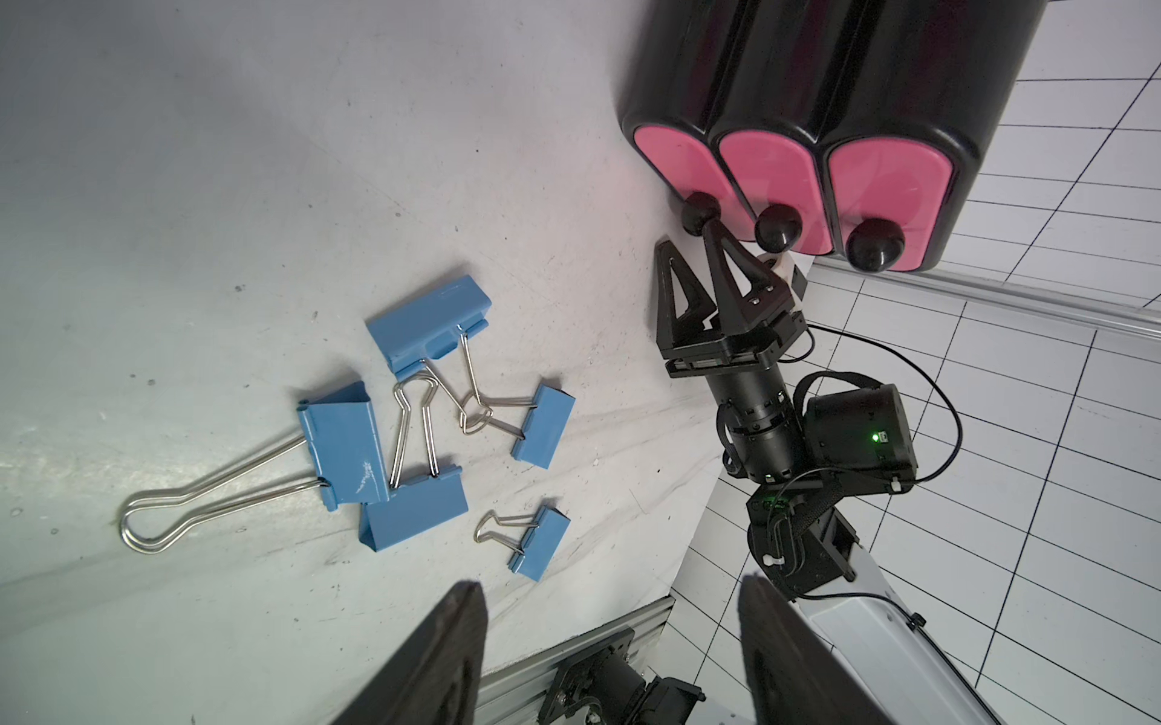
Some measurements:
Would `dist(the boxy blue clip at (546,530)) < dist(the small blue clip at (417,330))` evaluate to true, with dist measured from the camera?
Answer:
no
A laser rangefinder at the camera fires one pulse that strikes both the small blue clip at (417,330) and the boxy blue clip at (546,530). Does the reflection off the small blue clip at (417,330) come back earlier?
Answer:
yes
